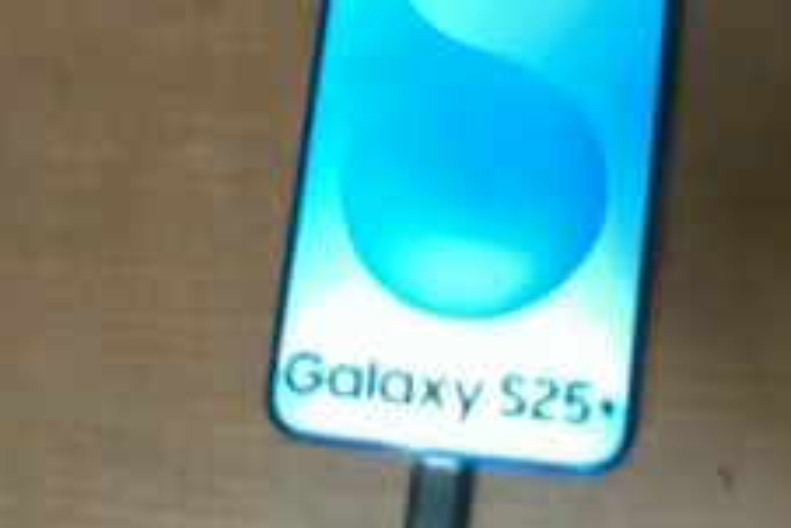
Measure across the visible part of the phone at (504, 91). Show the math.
Real size ≈ 7.4 cm
Endpoints: (316, 68), (664, 111)
Apparent size = sqrt((664 - 316)^2 + (111 - 68)^2) = 351 px
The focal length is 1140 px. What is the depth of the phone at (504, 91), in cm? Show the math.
Distance = focal length * real size / apparent size = 1140 * 7.4 / 351 = 24.0 cm
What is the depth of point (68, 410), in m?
0.243
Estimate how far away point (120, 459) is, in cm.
23.9
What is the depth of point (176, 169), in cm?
25.0
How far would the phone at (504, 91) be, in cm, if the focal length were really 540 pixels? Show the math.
Distance = focal length * real size / apparent size = 540 * 7.4 / 351 = 11.4 cm
